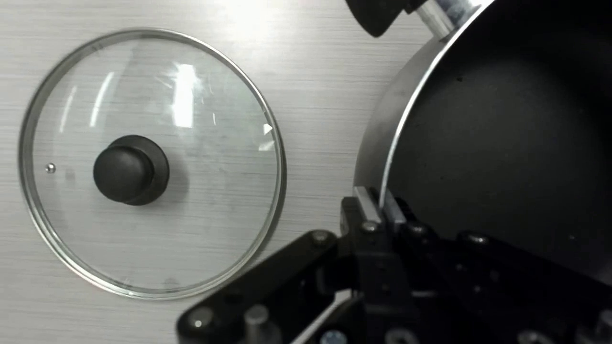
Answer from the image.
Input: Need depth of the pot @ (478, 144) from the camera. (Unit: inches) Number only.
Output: 8.2
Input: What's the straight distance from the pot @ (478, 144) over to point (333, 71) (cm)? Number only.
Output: 14.8
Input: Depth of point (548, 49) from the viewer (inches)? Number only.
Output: 7.5
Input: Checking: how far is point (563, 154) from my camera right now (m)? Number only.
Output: 0.211
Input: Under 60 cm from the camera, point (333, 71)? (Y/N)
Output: Y.
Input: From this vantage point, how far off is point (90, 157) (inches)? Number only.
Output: 13.2
